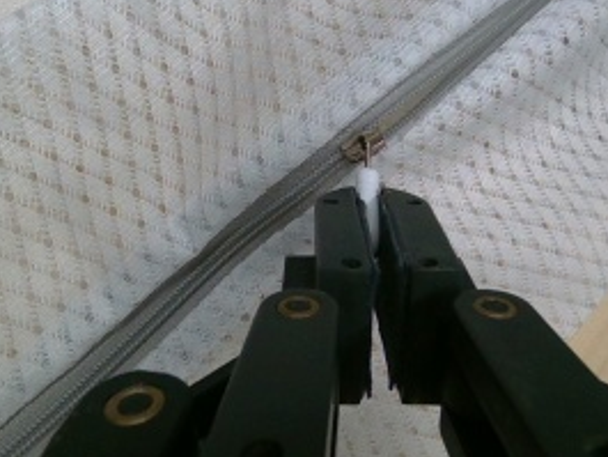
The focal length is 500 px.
<question>How much distance separates the camera from the grey zipper at pixel (198, 262)? (in millimeters) Reply in plain English.</question>
<answer>The estimated depth of the grey zipper at pixel (198, 262) from the camera is 132 mm.</answer>
<question>Which is the closer of the two, the surface at (90, 311) or the surface at (365, 106)? Reply in plain English.</question>
<answer>Of the surface at (365, 106) and the surface at (90, 311), the one nearer the lens is the surface at (90, 311).</answer>
<question>What is the depth value of the surface at (450, 322)? (in millimeters) Reply in plain English.</question>
<answer>From the viewpoint of this photo, the surface at (450, 322) is 73 mm away.</answer>
<question>Please report the distance between the lens and the surface at (356, 205). (in millimeters) Reply in plain English.</question>
<answer>The distance from the camera to the surface at (356, 205) is 105 mm.</answer>
<question>is the surface at (574, 155) more distant from the lens than the surface at (21, 115)
(yes/no)</question>
<answer>Yes.</answer>
<question>How far is the surface at (402, 230) from where the picture was taken? (in millimeters) Reply in plain English.</question>
<answer>The z-distance from the camera to the surface at (402, 230) is 91 mm.</answer>
<question>Distance, the grey zipper at pixel (198, 262) to the surface at (90, 311)? (in millimeters) Reply in plain English.</question>
<answer>The actual distance between the grey zipper at pixel (198, 262) and the surface at (90, 311) is close to 28 mm.</answer>
